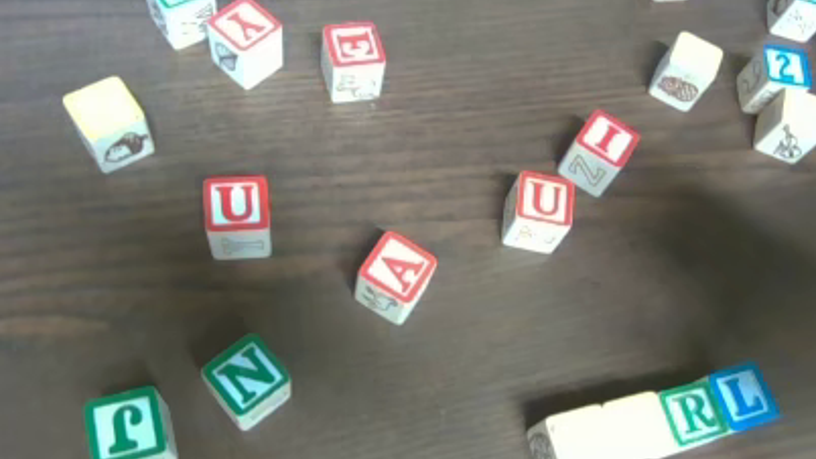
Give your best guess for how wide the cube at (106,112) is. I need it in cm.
3.1
